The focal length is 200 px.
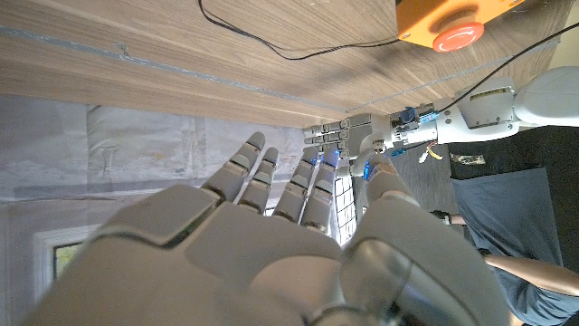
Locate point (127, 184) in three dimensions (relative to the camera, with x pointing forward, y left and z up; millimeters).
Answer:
(504, 417, -33)

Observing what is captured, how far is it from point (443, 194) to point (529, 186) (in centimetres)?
93.1

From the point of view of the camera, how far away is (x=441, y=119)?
1.190 ft

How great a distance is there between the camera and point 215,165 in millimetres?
652

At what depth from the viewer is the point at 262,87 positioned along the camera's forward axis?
465 millimetres

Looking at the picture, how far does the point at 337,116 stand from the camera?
0.780 metres

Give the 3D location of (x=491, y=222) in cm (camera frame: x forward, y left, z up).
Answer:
(94.2, -93.0, -22.6)

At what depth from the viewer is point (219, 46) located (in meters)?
0.309

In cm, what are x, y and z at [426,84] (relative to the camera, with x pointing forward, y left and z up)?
(53.9, -35.8, 21.2)

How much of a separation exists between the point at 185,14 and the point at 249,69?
147 millimetres

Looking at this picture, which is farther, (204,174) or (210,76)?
(204,174)

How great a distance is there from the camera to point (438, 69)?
1.500ft

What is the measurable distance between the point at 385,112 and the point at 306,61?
0.543 m

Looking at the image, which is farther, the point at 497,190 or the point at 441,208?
the point at 441,208

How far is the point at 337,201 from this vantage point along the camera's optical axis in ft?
3.476

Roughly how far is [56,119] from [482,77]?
3.350 ft

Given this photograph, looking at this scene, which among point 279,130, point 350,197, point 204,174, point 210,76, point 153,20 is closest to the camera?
point 153,20

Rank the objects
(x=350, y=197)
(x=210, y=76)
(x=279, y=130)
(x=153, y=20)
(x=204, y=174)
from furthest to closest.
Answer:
(x=350, y=197) → (x=279, y=130) → (x=204, y=174) → (x=210, y=76) → (x=153, y=20)

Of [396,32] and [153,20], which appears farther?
[396,32]

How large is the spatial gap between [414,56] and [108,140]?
711mm

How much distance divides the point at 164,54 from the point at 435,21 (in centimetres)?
36.6

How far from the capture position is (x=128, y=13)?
0.779 ft

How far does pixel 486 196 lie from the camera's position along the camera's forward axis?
92.4 centimetres
